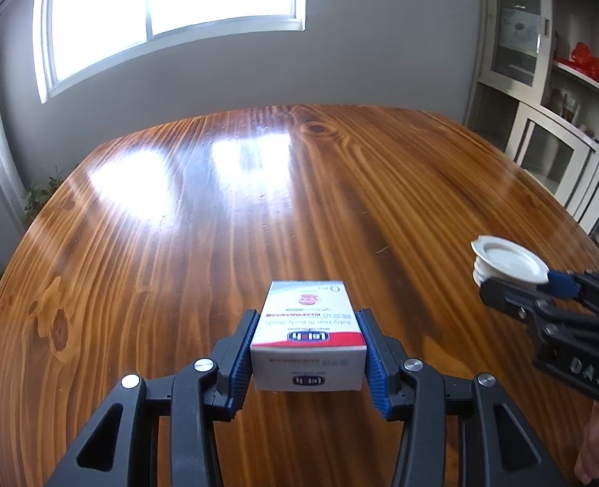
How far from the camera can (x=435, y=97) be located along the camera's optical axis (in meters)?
1.055

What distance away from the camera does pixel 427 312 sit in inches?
6.58

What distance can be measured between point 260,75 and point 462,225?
3.354ft

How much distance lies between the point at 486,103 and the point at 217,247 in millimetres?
1633

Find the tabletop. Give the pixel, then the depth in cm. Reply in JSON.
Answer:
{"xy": [227, 204], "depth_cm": 26.1}

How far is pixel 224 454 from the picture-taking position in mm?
102

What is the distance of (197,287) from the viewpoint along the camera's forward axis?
0.608ft

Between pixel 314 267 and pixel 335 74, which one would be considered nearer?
pixel 314 267

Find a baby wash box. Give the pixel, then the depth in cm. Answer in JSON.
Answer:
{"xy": [307, 334], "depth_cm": 10.2}

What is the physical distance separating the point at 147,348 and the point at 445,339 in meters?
0.209

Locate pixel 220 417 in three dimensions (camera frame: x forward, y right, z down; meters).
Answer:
(0.065, -0.025, 0.054)

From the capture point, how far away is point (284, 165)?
1.054 ft

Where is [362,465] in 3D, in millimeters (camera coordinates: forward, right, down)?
(97, 33, 120)

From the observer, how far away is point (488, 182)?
0.316 m

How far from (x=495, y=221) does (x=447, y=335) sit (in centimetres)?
18.8

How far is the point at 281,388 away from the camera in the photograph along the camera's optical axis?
0.313 ft

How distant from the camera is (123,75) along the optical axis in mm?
744

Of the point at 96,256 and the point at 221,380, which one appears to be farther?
the point at 96,256

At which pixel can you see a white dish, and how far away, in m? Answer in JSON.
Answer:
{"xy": [508, 261], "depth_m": 0.133}
